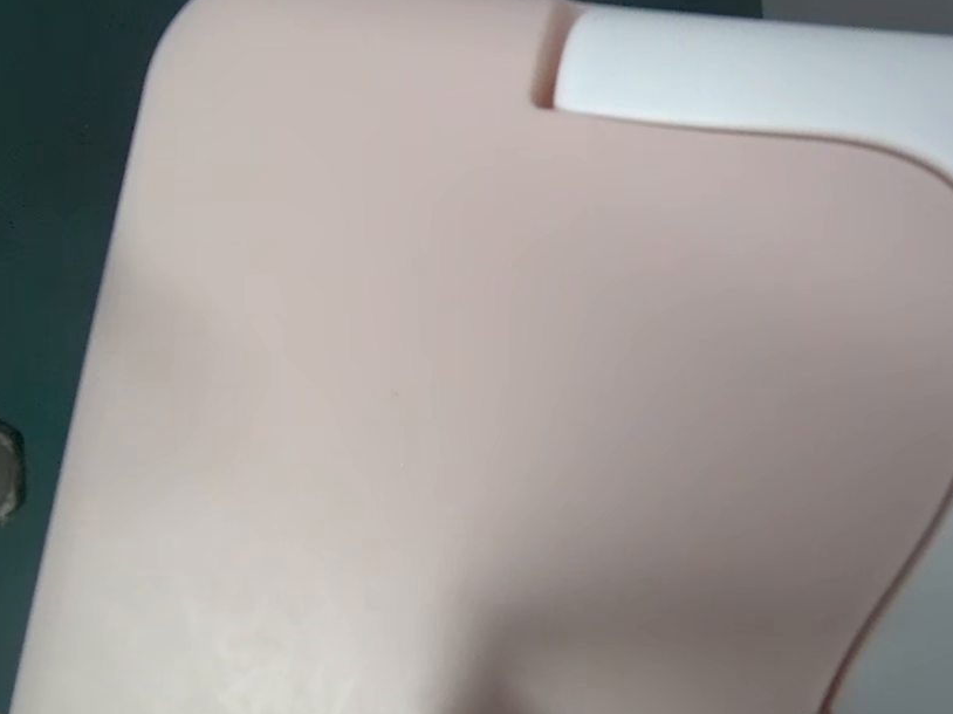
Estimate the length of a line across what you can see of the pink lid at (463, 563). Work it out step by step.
Real size: about 12.8 cm
Edges: (61, 474), (851, 649)
Size in the image = sqrt((851 - 61)^2 + (649 - 474)^2) = 809 px
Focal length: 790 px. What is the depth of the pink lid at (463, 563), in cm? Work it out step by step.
Distance = focal length * real size / size in the image = 790 * 12.8 / 809 = 12.5 cm
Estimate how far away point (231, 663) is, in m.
0.12
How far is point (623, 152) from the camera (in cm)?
11.4
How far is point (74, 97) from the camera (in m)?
0.32
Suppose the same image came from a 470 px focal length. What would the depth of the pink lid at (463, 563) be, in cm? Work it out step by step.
Distance = focal length * real size / size in the image = 470 * 12.8 / 809 = 7.4 cm
